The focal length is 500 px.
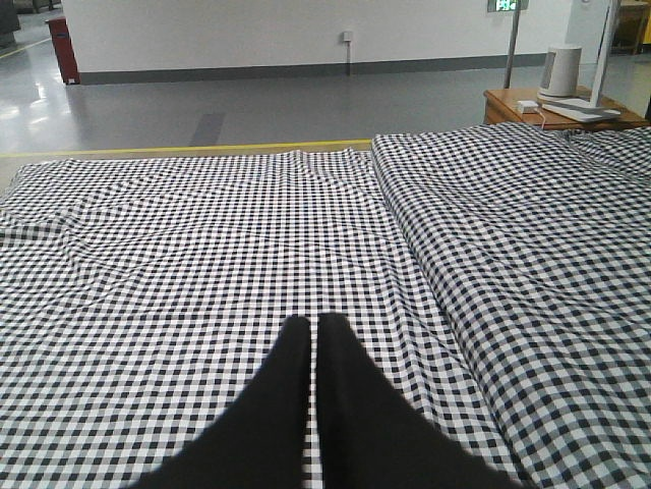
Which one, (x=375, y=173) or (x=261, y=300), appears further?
(x=375, y=173)

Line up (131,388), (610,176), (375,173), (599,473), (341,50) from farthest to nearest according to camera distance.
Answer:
(341,50) → (375,173) → (610,176) → (131,388) → (599,473)

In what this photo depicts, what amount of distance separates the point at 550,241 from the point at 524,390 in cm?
34.8

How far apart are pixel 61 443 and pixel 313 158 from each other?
101.9cm

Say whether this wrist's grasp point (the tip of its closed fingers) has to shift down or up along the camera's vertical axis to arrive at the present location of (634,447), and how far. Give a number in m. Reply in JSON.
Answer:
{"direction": "down", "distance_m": 0.194}

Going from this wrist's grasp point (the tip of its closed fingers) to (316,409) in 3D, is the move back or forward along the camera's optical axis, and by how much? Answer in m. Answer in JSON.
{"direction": "back", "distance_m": 0.019}

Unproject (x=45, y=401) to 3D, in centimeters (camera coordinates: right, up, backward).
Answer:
(-36.9, -24.4, -69.5)

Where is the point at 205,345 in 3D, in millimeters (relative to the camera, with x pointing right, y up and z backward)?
(-168, -189, -781)

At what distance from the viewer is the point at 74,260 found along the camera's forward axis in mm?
1019

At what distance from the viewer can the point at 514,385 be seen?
61.5 centimetres

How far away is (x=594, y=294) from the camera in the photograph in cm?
73.4

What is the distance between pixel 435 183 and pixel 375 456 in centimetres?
111.1

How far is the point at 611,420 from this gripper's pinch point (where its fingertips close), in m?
0.549

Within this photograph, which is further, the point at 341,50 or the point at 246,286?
the point at 341,50

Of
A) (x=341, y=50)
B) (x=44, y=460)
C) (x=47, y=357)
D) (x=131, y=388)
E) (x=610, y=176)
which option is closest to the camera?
(x=44, y=460)

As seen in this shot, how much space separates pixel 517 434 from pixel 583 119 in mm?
1393

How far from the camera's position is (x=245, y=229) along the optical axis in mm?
1106

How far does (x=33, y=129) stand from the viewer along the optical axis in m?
3.612

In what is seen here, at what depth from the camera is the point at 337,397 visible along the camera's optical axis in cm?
8.1

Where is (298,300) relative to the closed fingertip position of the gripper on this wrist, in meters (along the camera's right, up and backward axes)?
(-0.029, -0.104, -0.756)

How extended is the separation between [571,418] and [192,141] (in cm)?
301.3

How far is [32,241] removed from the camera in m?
1.085

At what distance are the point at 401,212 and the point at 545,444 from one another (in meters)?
0.605

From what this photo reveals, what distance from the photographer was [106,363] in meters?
0.754

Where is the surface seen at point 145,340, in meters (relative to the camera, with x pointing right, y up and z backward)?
(-0.266, -0.185, -0.797)

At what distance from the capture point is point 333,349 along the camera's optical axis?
98 millimetres

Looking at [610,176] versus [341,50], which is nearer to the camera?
[610,176]
